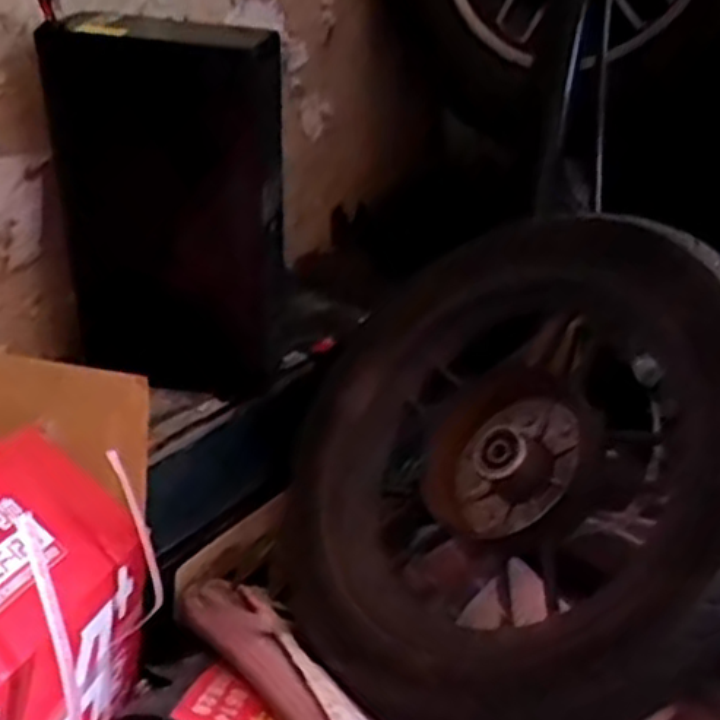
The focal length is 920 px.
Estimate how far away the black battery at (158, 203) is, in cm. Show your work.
Endpoints: (156, 18), (165, 388)
Real size ≈ 26.3 cm
Size in pixels = sqrt((165 - 156)^2 + (388 - 18)^2) = 370 px
Distance from the camera = focal length * real size / size in pixels = 920 * 26.3 / 370 = 65.4 cm
